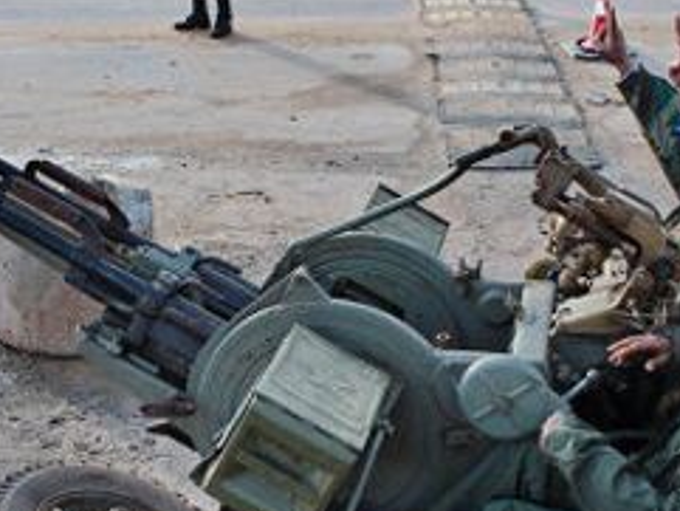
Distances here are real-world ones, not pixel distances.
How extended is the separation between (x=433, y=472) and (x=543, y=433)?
0.38 meters

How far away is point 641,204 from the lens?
4782 millimetres

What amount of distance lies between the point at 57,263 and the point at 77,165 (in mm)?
4510

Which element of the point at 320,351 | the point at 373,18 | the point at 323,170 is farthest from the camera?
the point at 373,18

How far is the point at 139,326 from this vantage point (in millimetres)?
4099

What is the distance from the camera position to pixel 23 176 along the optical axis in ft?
14.7

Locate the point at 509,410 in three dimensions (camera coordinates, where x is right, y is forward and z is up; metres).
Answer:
(0.38, 3.34, -0.35)

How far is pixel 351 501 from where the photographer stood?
3458 mm

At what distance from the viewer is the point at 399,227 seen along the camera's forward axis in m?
4.54

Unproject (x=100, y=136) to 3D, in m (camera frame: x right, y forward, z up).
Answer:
(-1.51, 9.33, 0.75)

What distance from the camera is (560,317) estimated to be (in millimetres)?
4344

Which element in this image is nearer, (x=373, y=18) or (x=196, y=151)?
(x=196, y=151)

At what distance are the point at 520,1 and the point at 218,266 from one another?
9.13 m

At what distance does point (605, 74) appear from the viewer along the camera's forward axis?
36.0 feet

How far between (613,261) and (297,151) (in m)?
4.29

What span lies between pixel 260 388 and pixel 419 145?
19.6 feet

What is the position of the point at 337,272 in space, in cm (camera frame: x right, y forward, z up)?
(-1, 418, -5)

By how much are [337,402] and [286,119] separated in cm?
640

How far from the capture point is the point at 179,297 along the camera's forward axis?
4.17 metres

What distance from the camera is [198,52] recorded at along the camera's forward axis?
11318mm

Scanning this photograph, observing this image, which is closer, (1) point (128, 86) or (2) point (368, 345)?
(2) point (368, 345)

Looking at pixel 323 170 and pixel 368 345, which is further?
pixel 323 170

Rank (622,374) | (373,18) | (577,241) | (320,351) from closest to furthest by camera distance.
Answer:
(320,351)
(622,374)
(577,241)
(373,18)
